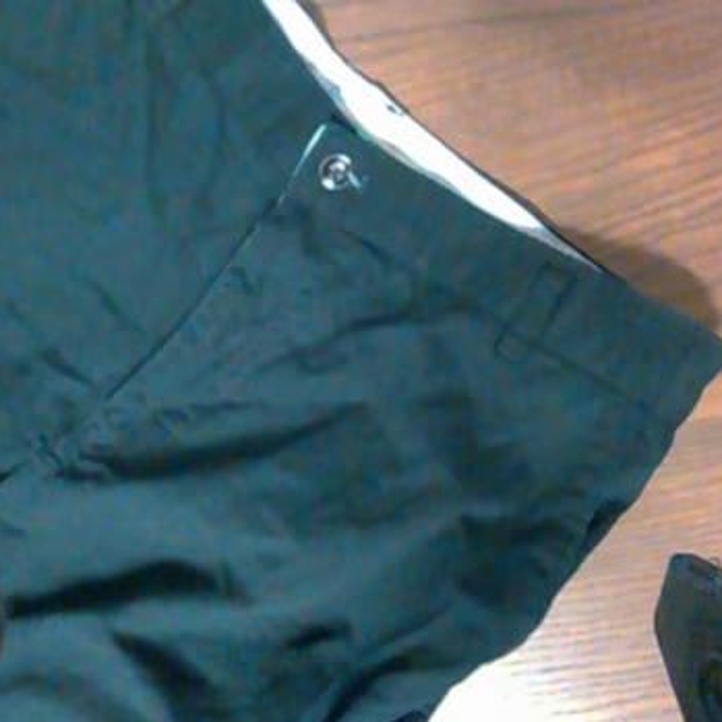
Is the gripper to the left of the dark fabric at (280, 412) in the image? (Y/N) N
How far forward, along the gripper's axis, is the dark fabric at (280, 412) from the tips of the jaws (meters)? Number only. 0.220
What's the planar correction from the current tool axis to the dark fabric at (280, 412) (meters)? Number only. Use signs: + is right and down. (-0.022, 0.085)
